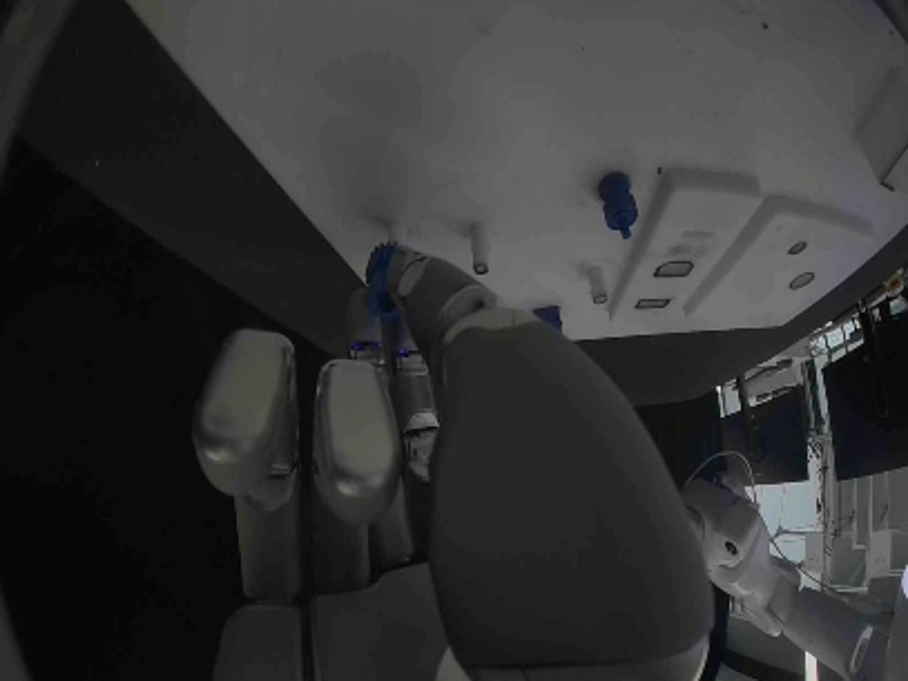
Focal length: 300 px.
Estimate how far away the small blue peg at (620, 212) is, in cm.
10.7
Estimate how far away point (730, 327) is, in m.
0.221
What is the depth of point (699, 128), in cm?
7.6
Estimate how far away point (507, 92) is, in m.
0.079
